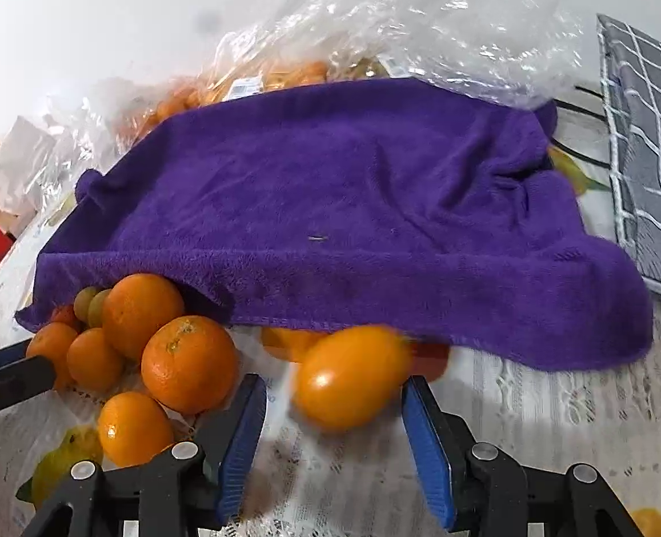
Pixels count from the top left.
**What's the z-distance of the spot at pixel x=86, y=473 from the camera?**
5.7 cm

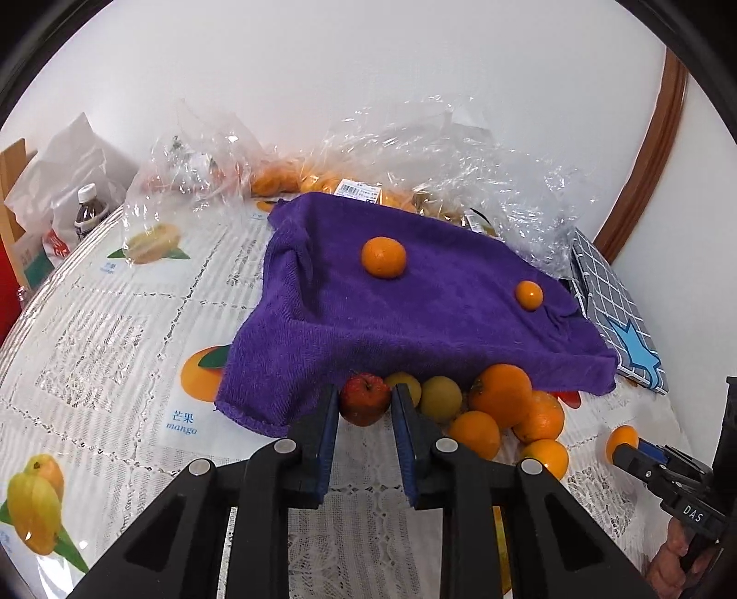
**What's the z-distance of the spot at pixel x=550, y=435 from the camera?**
14.5 cm

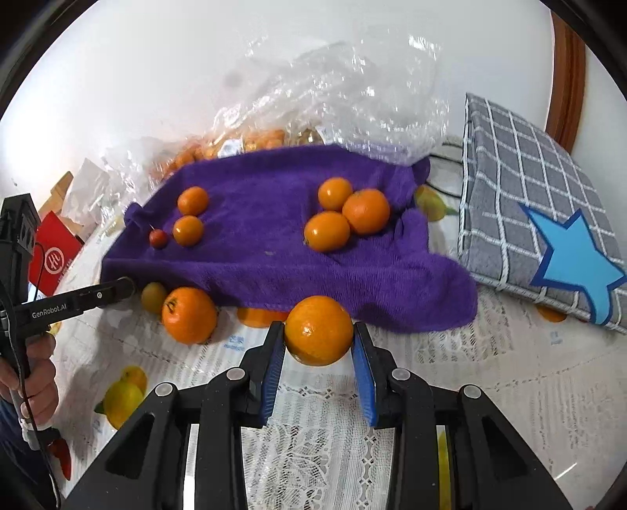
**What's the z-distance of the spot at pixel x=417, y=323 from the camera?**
14.1 cm

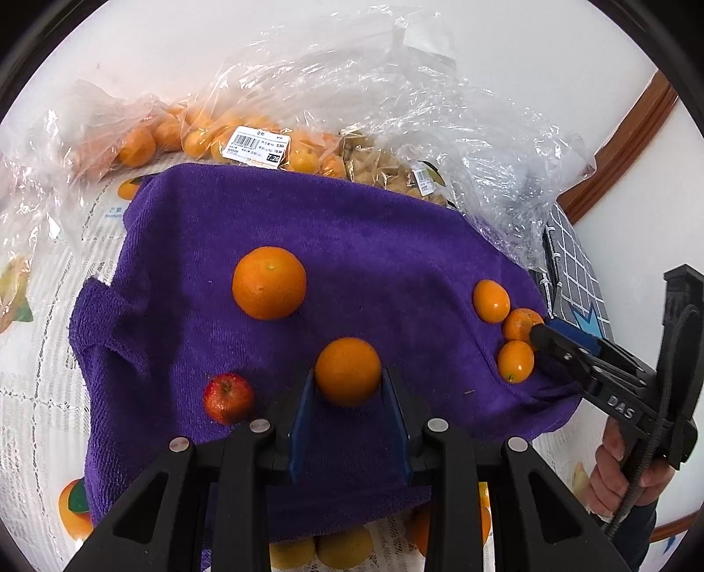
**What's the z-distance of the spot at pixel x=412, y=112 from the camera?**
23.4 cm

